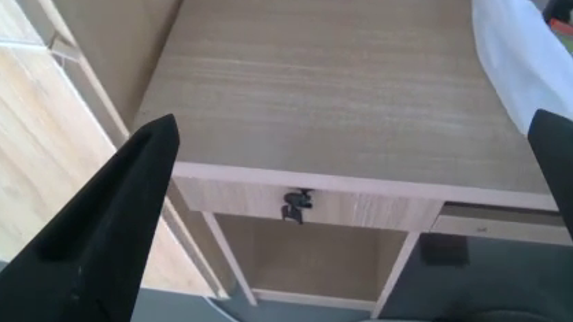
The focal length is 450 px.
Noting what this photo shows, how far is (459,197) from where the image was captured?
41.1 cm

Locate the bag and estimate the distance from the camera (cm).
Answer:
[557, 85], 35.1 cm

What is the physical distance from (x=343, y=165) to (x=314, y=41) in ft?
0.533

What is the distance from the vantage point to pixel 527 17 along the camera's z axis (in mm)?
366

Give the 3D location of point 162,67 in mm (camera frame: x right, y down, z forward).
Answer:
(-131, -99, 487)

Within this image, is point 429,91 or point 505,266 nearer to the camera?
point 429,91

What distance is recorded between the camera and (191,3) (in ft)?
1.769

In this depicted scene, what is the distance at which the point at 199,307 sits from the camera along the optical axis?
1.059 metres

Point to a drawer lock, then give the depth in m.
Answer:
(298, 207), 0.476 m

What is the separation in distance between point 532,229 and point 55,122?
51.4 cm

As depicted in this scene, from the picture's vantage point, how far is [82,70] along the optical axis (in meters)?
0.400

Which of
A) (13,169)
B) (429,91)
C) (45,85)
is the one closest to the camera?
(45,85)

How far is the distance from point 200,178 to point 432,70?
27.2 cm

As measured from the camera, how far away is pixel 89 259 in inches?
3.35

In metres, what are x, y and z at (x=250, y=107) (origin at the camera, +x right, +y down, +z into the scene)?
(-0.035, -0.053, 0.454)

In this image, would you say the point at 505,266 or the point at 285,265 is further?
the point at 505,266

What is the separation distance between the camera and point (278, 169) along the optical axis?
16.32 inches

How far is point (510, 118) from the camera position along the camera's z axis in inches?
17.18

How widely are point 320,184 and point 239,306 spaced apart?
0.720 m
